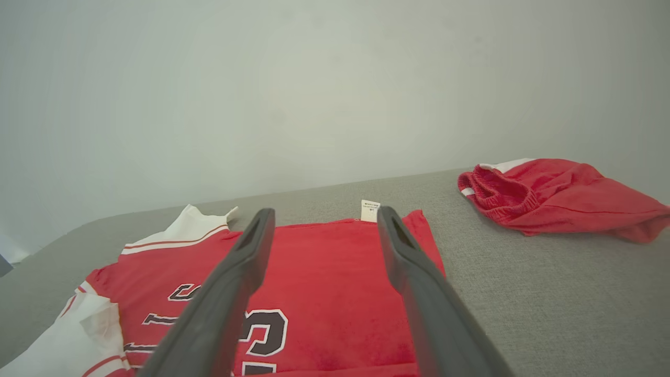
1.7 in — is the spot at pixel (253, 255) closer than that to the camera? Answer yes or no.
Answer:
No.
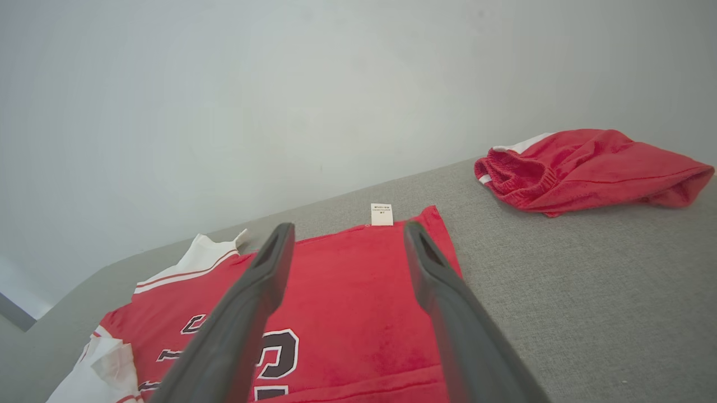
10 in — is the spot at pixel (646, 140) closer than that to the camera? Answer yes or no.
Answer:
No.
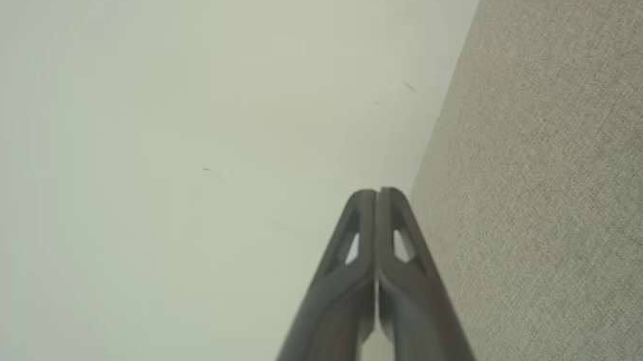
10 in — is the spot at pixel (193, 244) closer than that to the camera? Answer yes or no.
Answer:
No.
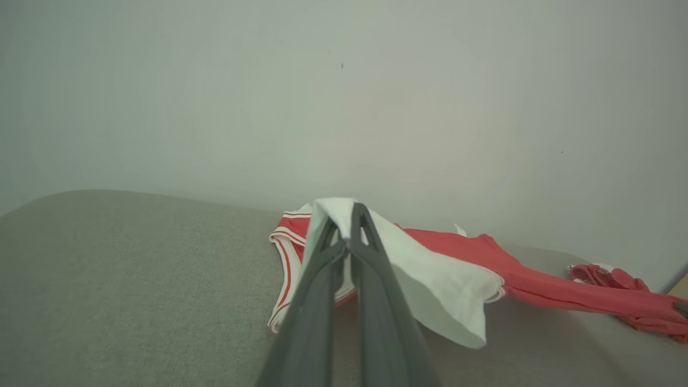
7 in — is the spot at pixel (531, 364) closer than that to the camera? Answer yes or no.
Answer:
No.
